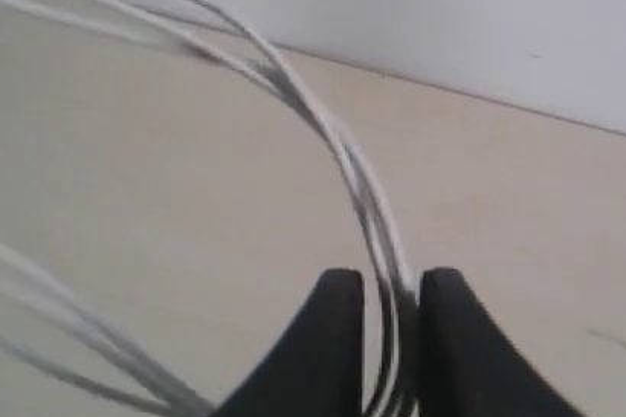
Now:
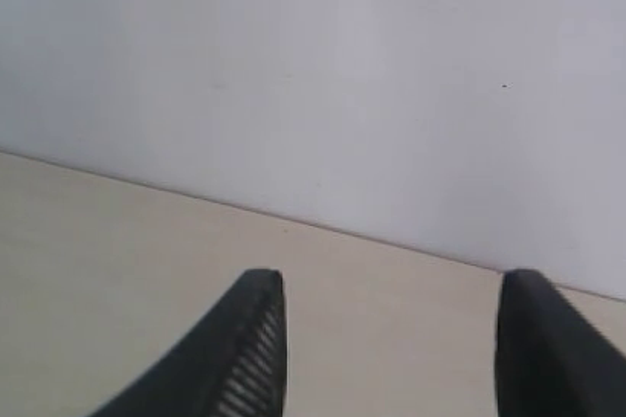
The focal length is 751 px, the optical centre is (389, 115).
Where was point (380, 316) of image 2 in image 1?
[241, 125]
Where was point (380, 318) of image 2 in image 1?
[241, 127]
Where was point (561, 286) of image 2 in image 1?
[449, 94]
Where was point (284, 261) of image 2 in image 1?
[127, 61]
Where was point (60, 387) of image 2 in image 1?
out of view
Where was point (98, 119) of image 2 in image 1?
out of view
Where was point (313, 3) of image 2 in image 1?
out of view
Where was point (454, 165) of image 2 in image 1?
out of view
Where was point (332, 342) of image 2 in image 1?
[181, 153]
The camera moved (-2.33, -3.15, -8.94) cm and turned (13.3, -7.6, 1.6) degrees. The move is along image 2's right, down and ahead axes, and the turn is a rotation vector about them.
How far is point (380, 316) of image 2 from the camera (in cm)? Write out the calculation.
Match in image 1: (241, 125)
Lens distortion: small
With the camera's turn undone = (241, 125) rotated by (-13.3, 7.6, -1.6) degrees = (343, 304)
Disparity in x = 343 − 380 = -37 px
Pixels from centre = 343 − 389 = -46 px
Depth = (focal length × move right − pixels from centre × move ahead) / disparity = (751 × (-2.33) − (-46) × (-8.94)) / (-37) = (-1749.83 − 411.24) / (-37) = -2161.07 / (-37) = 58.4 cm
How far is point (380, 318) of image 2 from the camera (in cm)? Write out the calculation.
Match in image 1: (241, 127)
Lens distortion: small
With the camera's turn undone = (241, 127) rotated by (-13.3, 7.6, -1.6) degrees = (343, 307)
Disparity in x = 343 − 380 = -37 px
Pixels from centre = 343 − 389 = -46 px
Depth = (focal length × move right − pixels from centre × move ahead) / disparity = (751 × (-2.33) − (-46) × (-8.94)) / (-37) = (-1749.83 − 411.24) / (-37) = -2161.07 / (-37) = 58.4 cm
